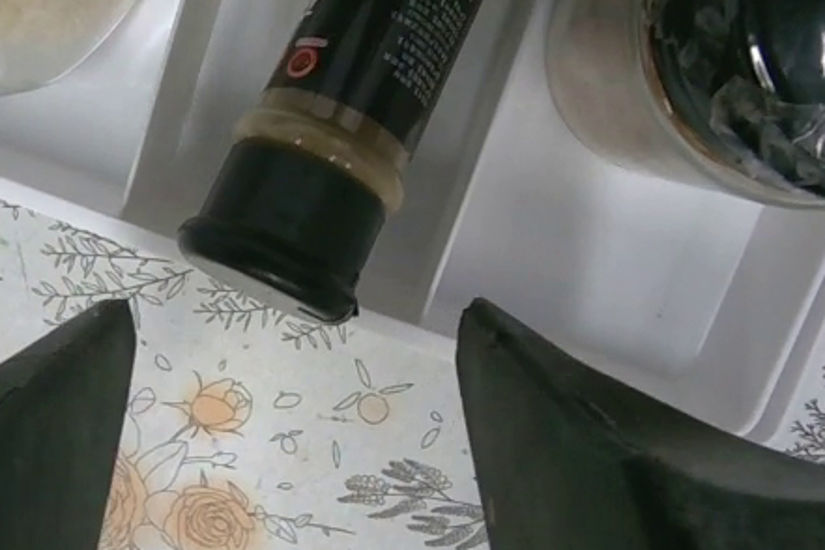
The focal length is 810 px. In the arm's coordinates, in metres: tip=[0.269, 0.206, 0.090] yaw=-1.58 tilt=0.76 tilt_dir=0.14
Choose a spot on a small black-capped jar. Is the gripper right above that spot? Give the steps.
Small black-capped jar: pixel (307, 193)
Spot straight below the gripper: (302, 299)
Error right in the picture ≈ 0.001 m
Error up in the picture ≈ 0.021 m
Picture right, in the arm's axes = (cos(yaw), sin(yaw)) = (cos(-1.58), sin(-1.58)) = (-0.009, -1.000)
Picture up, in the arm's axes = (-sin(yaw), cos(yaw)) = (1.000, -0.009)
Move = error right * picture right + error up * picture up = 0.001 * (-0.009, -1.000) + 0.021 * (1.000, -0.009) = (0.021, -0.001) m
New position = tip + move = (0.269, 0.206) + (0.021, -0.001) = (0.290, 0.205) m
Length of the move = sqrt(0.021^2 + (-0.001)^2) = 0.021 m
Lined up (within 0.02 m)? 0.021 >= 0.02, so no
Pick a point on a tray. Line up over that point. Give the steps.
Tray: pixel (665, 277)
Spot straight below the gripper: (302, 299)
Error right in the picture ≈ 0.090 m
Error up in the picture ≈ -0.008 m (measured in the arm's xy plane; from this camera angle, the point appears above the landing spot)
Picture right, in the arm's axes = (cos(yaw), sin(yaw)) = (cos(-1.58), sin(-1.58)) = (-0.009, -1.000)
Picture up, in the arm's axes = (-sin(yaw), cos(yaw)) = (1.000, -0.009)
Move = error right * picture right + error up * picture up = 0.090 * (-0.009, -1.000) + (-0.008) * (1.000, -0.009) = (-0.009, -0.090) m
New position = tip + move = (0.269, 0.206) + (-0.009, -0.090) = (0.260, 0.116) m
Length of the move = sqrt((-0.009)^2 + (-0.090)^2) = 0.090 m
Lined up to begin with (within 0.02 m)? 0.090 >= 0.02, so no
